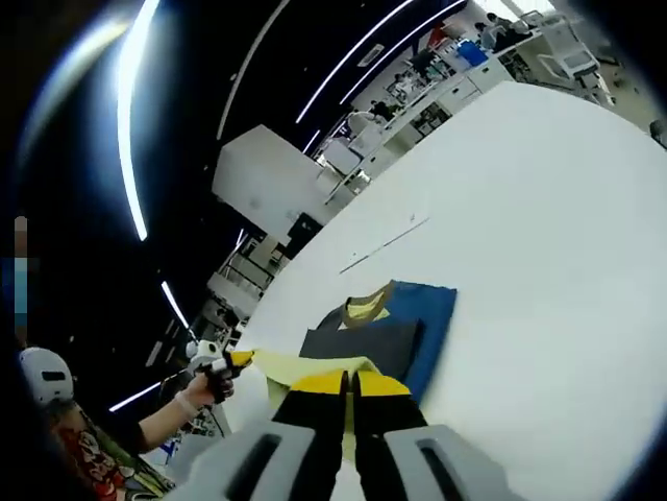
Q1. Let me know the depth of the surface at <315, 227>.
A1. 2.85 metres.

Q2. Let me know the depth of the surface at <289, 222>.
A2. 3.04 metres.

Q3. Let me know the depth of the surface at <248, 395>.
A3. 0.58 metres.

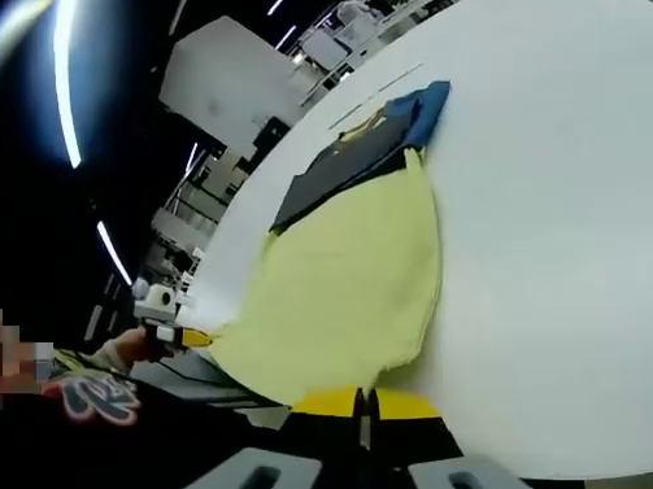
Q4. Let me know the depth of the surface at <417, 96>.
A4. 0.30 metres.

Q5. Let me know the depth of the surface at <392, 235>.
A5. 0.19 metres.

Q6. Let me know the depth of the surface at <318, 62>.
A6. 2.20 metres.

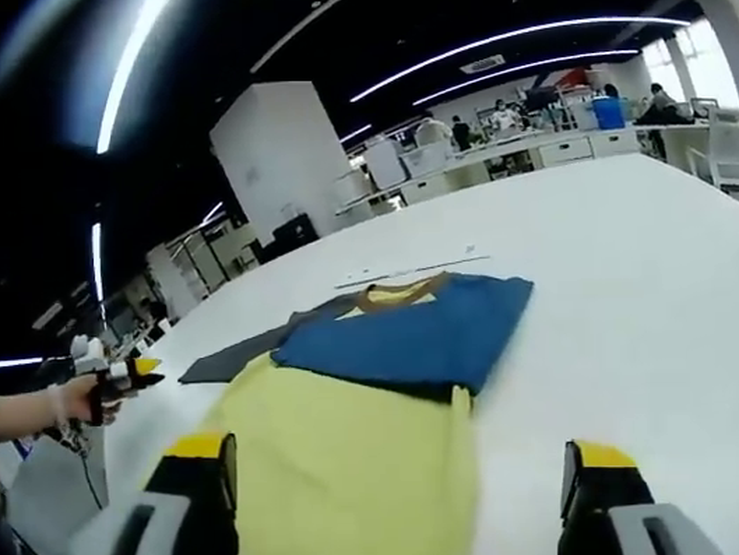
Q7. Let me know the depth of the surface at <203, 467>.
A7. 0.07 metres.

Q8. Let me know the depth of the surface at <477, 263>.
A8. 0.37 metres.

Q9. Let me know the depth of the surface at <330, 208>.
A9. 2.99 metres.

